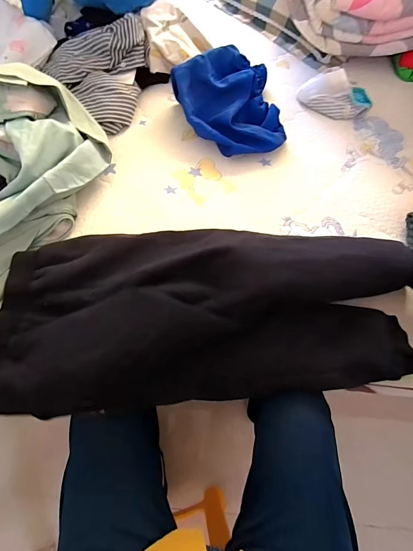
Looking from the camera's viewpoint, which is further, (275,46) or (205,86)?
(275,46)

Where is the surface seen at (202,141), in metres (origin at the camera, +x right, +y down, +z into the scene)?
(-0.012, -0.294, 0.647)

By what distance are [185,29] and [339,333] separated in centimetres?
75.3

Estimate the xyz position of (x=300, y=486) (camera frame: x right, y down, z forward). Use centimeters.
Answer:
(12.7, 28.9, 44.8)

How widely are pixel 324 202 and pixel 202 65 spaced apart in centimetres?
36.7

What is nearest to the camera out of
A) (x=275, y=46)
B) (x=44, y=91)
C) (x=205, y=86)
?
(x=44, y=91)

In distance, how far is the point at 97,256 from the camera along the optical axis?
0.475 m

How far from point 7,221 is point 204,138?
404mm

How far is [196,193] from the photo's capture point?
59.1 centimetres

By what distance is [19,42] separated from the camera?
613 mm

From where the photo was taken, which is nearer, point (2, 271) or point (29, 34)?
point (2, 271)

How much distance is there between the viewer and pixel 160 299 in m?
0.440

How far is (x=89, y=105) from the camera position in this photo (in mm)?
612

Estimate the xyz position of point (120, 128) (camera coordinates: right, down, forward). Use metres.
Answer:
(-0.192, -0.326, 0.642)

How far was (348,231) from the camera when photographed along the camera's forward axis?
0.582m

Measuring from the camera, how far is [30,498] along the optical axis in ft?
2.726

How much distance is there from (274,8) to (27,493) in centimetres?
149.0

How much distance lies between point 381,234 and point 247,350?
1.156 ft

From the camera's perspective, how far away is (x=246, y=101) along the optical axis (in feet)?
1.988

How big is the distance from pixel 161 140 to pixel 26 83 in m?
0.264

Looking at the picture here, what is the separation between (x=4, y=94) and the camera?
480 millimetres

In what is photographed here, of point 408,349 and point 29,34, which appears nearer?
point 408,349

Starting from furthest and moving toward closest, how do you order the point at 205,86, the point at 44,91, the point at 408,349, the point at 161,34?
the point at 161,34 → the point at 205,86 → the point at 44,91 → the point at 408,349
